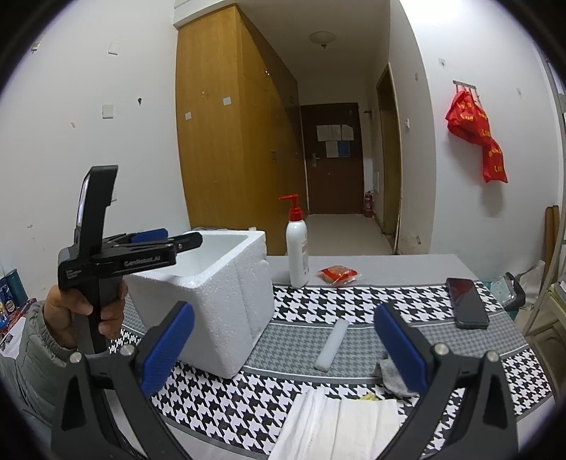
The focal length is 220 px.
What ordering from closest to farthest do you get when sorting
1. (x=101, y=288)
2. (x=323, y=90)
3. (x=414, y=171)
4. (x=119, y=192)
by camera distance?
(x=101, y=288) < (x=119, y=192) < (x=414, y=171) < (x=323, y=90)

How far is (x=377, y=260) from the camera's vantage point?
541 millimetres

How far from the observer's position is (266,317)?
357 millimetres

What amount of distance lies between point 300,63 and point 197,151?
2362 mm

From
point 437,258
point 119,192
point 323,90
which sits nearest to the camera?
point 437,258

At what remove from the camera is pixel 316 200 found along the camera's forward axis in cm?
391.4

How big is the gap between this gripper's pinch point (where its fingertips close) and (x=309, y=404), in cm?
16.6

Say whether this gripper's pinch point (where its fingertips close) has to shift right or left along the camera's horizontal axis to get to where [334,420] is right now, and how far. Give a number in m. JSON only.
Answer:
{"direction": "right", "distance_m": 0.055}

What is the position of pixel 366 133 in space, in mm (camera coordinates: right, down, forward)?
(1433, -1858, 3230)

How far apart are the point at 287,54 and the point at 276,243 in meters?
2.535

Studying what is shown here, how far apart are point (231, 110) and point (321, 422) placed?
1.642 metres

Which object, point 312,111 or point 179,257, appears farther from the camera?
point 312,111

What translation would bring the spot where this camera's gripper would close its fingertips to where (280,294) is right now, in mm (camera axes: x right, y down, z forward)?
(-8, 77, 327)

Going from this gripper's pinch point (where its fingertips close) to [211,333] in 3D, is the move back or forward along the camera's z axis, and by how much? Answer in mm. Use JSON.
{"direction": "forward", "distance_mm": 88}

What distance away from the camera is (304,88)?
10.497 feet

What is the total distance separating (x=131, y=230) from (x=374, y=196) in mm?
3423

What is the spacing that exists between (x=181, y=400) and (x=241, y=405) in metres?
0.087

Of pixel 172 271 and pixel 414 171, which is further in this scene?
pixel 414 171

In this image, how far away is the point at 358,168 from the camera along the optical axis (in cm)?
351.3

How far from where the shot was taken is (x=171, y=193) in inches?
58.99

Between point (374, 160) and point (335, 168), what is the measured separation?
2.419ft

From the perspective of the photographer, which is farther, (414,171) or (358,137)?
(358,137)

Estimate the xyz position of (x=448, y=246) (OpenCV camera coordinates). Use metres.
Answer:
(1.101, 0.034, 1.143)

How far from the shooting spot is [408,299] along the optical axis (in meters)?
0.373

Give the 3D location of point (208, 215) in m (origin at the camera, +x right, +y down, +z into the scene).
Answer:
(-0.605, -0.204, 1.667)

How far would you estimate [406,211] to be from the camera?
170.4 cm

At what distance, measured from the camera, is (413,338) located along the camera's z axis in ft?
0.236
